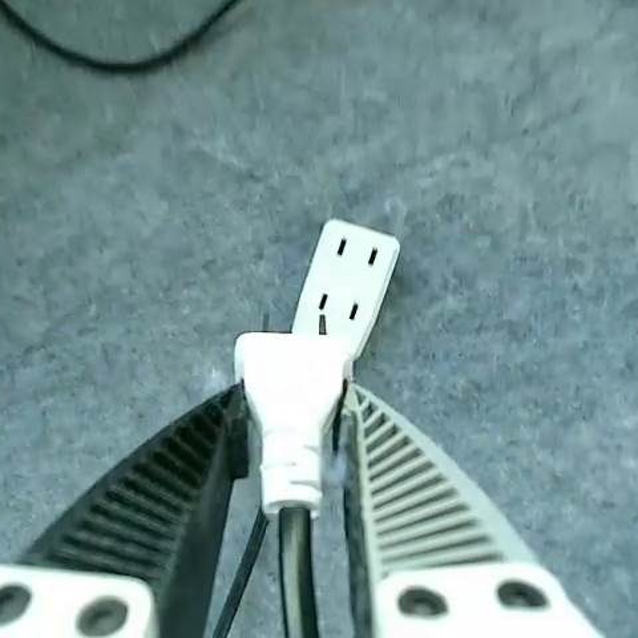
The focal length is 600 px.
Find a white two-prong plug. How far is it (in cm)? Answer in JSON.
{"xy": [290, 445], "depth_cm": 12.0}
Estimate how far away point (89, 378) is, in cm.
24.7
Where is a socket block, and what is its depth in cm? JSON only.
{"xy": [352, 266], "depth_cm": 22.2}
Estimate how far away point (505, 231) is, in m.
0.237
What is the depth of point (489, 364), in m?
0.236
